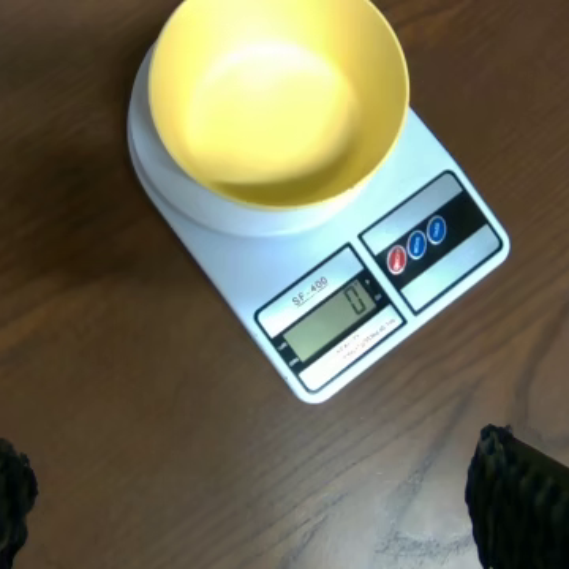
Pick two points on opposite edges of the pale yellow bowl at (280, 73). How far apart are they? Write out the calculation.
Real size ≈ 11.7 cm
Opposite edges: (150, 104), (406, 104)
Size in the image = 406 - 150 = 256 px
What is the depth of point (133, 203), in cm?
31.0
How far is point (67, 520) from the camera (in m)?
0.282
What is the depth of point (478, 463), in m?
0.095
